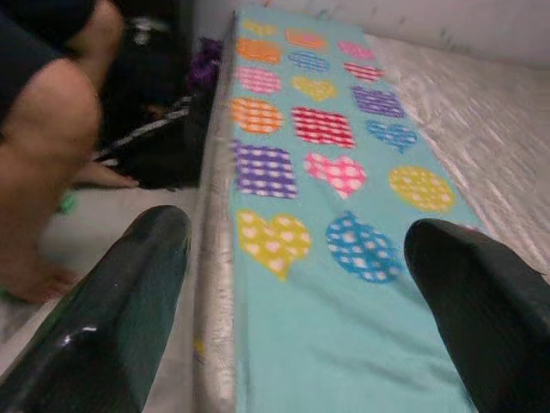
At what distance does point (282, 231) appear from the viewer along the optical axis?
0.549m

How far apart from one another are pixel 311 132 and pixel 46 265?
0.682 m

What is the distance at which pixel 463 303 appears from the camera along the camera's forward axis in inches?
2.94

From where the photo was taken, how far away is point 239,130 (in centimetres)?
72.4

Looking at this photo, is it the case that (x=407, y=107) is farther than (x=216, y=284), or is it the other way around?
(x=407, y=107)

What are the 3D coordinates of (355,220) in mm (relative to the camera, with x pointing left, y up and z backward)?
(-134, -24, -599)

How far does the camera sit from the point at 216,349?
1.337 feet

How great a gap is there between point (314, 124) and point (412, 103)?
0.381 meters

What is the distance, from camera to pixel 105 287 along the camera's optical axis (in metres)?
0.062

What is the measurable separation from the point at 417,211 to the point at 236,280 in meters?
0.377

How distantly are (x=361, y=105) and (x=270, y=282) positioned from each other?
629 millimetres

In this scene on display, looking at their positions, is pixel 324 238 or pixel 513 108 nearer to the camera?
pixel 324 238

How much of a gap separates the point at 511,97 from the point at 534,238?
0.775 m

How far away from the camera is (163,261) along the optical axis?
3.07 inches

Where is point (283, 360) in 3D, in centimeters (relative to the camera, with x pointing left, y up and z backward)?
(-0.7, -17.8, -40.3)

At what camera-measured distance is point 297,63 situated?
3.356ft

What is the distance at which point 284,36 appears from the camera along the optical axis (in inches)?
45.19

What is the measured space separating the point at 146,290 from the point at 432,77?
4.428ft

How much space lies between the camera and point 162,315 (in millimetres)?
80

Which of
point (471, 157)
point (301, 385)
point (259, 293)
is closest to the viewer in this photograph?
point (301, 385)

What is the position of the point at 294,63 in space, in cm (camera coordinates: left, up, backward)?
(-4.9, 41.9, -101.6)

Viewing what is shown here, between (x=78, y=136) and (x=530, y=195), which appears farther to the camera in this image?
(x=530, y=195)

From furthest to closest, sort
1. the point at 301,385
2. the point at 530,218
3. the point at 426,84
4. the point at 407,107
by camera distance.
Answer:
the point at 426,84 > the point at 407,107 > the point at 530,218 > the point at 301,385
